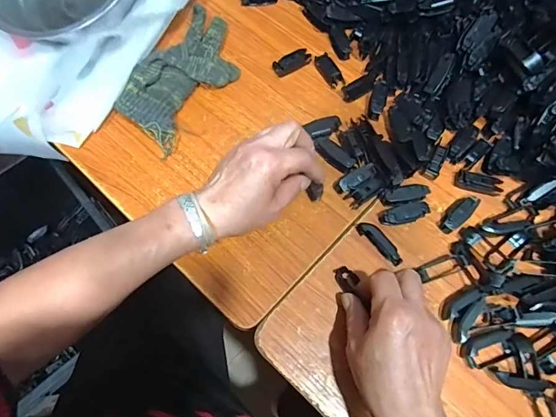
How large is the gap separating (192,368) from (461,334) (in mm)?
297

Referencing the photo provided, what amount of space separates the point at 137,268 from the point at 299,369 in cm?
17.7

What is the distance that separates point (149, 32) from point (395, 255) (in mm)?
375

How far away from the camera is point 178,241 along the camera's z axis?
34.2cm

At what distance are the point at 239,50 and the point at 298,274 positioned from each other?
0.976 ft

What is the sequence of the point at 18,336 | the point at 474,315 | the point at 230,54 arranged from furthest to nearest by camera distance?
the point at 230,54 > the point at 474,315 > the point at 18,336

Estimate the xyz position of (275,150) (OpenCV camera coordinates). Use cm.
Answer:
(-0.3, -5.2, 35.4)

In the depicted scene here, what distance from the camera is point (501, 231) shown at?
1.340 feet

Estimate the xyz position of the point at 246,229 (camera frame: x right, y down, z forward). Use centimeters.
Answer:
(-3.0, 2.0, 36.1)

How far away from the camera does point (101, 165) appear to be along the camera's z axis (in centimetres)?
43.2

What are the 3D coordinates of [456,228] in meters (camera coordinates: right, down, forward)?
(0.189, 0.022, 0.414)

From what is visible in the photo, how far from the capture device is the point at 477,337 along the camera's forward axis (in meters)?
0.37

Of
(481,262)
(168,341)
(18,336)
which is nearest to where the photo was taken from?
(18,336)

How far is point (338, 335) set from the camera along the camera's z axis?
0.37 metres

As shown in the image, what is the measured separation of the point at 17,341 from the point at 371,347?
0.899ft

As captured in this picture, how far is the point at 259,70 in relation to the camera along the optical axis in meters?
0.49

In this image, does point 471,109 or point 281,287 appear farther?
point 471,109

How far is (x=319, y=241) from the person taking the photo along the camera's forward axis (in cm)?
40.7

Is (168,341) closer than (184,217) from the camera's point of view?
No

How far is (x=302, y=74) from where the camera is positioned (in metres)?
0.48

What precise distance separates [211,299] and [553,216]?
1.225ft

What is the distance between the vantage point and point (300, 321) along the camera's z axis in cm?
37.5

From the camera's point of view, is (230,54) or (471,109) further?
(230,54)
